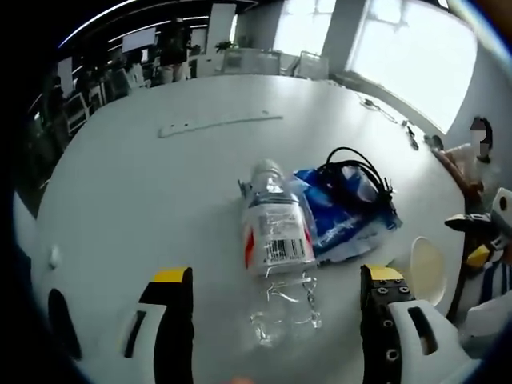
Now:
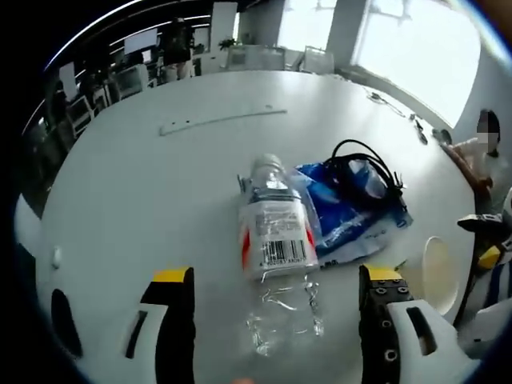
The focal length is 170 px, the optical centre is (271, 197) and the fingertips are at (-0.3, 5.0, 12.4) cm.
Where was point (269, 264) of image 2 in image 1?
[273, 260]
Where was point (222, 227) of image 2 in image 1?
[222, 229]
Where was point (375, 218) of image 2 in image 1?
[366, 221]
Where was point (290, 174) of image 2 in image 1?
[288, 179]
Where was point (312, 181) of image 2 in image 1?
[308, 186]
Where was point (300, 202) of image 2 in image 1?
[298, 205]
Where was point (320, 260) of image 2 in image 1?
[316, 258]
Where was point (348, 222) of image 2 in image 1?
[341, 223]
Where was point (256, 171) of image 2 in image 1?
[257, 176]
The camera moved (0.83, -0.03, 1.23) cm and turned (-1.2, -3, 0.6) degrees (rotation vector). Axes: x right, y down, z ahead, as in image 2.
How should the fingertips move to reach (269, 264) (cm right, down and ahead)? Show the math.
Match in image 1: (273, 260)
Lens distortion: too large to triangulate
Depth by eye ≈ 9.9 cm
Right of the camera ≈ -0.1 cm
Down from the camera ≈ 4.1 cm
From the fingertips = (right, down, depth) - fingertips = (-0.1, 4.1, 9.9) - (-0.3, 5.0, 12.4) = (0.2, -0.9, -2.5) cm
Between the fingers? maybe
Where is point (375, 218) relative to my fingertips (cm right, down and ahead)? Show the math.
Match in image 1: (366, 221)
Lens distortion: too large to triangulate
Depth by eye ≈ 17.9 cm
Right of the camera ≈ 12.7 cm
Down from the camera ≈ 2.6 cm
From the fingertips = (right, down, depth) - fingertips = (12.7, 2.6, 17.9) - (-0.3, 5.0, 12.4) = (13.0, -2.4, 5.5) cm
Between the fingers? no
